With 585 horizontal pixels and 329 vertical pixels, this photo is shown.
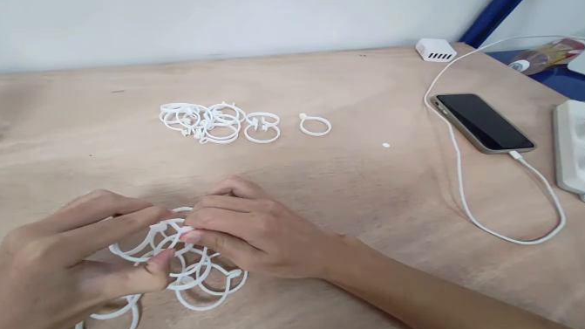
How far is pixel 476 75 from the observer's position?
0.530m

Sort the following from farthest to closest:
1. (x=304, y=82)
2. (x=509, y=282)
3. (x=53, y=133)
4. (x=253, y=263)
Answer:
(x=304, y=82)
(x=53, y=133)
(x=509, y=282)
(x=253, y=263)

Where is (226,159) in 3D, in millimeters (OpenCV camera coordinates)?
(-82, -8, 320)

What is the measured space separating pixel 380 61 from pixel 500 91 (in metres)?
0.210

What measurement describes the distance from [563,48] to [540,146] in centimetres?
41.7

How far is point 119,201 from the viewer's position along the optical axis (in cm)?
17.6

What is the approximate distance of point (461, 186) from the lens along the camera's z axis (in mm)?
324

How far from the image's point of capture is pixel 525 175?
371 millimetres

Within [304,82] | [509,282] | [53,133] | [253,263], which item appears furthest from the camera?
[304,82]

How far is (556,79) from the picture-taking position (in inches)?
27.58

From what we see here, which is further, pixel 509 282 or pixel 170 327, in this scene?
pixel 509 282

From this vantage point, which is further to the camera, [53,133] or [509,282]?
[53,133]

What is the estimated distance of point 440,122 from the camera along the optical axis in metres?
0.428

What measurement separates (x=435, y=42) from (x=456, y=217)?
479 mm

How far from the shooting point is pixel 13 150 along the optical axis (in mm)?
289

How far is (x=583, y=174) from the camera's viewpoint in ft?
1.132

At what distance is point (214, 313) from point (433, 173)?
30.6 cm

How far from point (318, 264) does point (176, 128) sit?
264 mm

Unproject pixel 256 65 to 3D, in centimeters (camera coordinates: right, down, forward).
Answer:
(-6.6, -23.0, 46.2)

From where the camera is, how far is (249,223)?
192 millimetres

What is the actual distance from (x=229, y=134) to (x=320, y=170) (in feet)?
0.429

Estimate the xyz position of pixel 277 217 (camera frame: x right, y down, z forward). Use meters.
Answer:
(-0.013, 0.053, 0.206)
